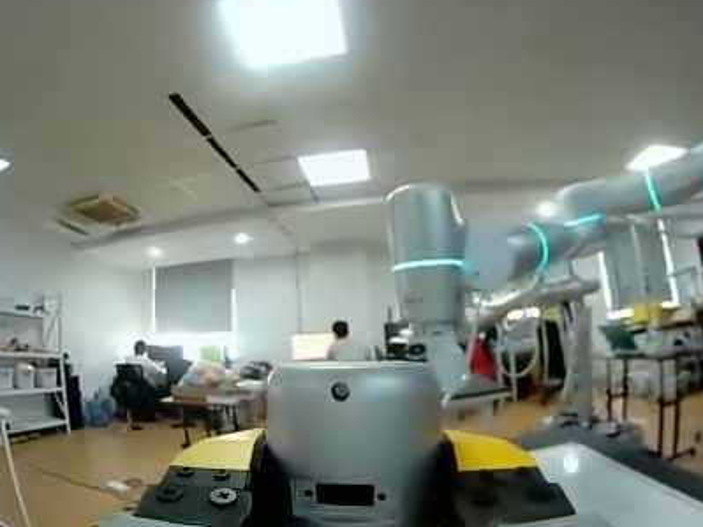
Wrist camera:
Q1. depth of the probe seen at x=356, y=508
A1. 0.07m.

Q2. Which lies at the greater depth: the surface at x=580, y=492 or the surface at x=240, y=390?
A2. The surface at x=240, y=390.

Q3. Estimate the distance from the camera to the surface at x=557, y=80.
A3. 2.20m.

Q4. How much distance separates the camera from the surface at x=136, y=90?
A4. 1.97m.

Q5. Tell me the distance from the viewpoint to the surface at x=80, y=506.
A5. 1.51m.

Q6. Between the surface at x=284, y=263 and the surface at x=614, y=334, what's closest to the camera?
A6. The surface at x=614, y=334.

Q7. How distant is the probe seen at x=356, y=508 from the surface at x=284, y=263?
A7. 5.11m.

